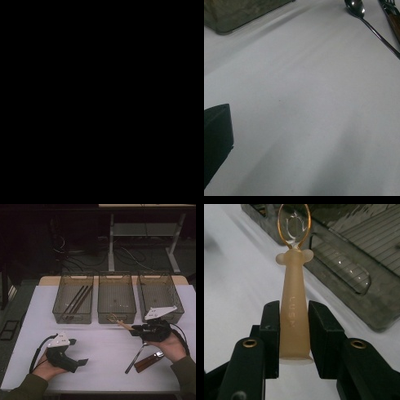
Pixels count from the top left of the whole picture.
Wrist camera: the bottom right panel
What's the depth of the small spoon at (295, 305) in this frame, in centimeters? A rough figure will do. Maybe 9cm.
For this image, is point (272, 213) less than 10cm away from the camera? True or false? False.
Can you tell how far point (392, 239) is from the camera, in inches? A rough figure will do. Close to 11in.
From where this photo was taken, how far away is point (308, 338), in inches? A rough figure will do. Roughly 3in from the viewpoint.
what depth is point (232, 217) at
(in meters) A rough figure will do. Looks like 0.32m.
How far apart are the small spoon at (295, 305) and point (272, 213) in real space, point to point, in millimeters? It comes to 200mm.
